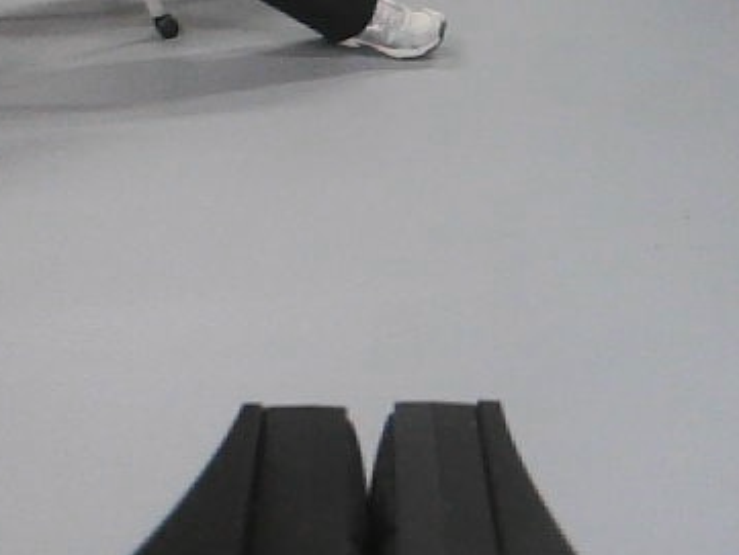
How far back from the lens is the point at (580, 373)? about 1.34 m
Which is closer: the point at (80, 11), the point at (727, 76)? the point at (727, 76)
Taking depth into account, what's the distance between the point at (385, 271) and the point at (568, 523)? about 0.52 m
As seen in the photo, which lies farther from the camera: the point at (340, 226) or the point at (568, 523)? the point at (340, 226)
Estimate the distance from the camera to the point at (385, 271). about 1.55 m
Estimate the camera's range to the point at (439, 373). about 1.37 m
